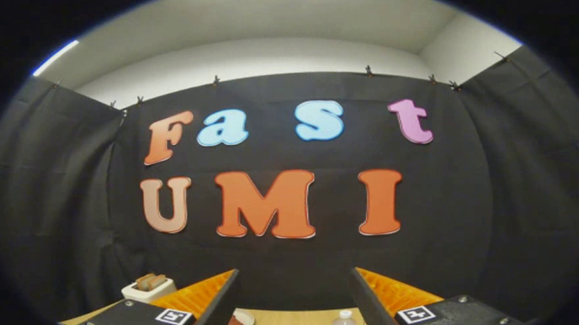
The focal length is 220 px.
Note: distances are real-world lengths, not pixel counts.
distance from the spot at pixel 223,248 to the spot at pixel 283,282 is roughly 10 inches
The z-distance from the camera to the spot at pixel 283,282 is 24 inches.
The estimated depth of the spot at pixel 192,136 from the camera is 32 inches.
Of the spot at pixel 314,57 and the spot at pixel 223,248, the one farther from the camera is the spot at pixel 314,57.
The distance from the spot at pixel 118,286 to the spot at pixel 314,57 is 69 inches.
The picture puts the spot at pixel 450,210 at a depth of 25 inches.
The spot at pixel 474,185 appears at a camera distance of 26 inches.
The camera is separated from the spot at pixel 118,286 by 23 inches.
